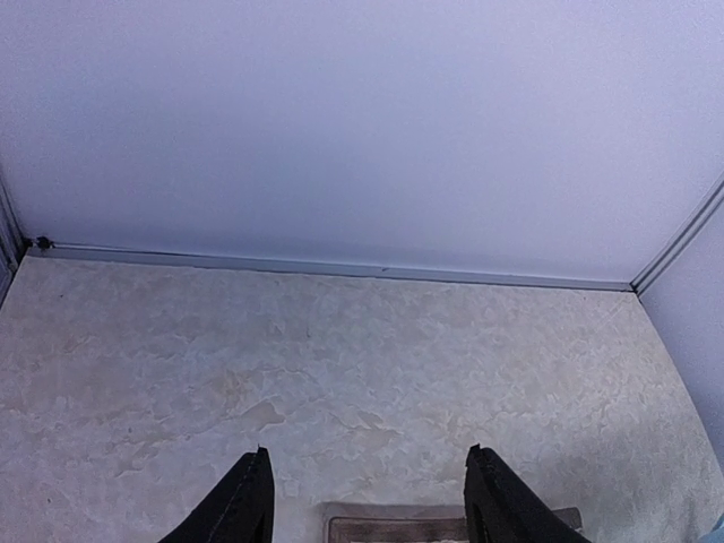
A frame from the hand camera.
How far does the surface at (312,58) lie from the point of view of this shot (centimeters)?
Approximately 35.1 centimeters
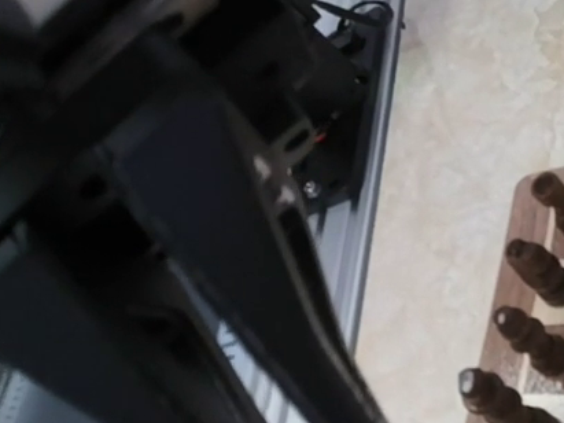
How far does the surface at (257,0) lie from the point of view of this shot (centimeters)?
Approximately 13.1 centimeters
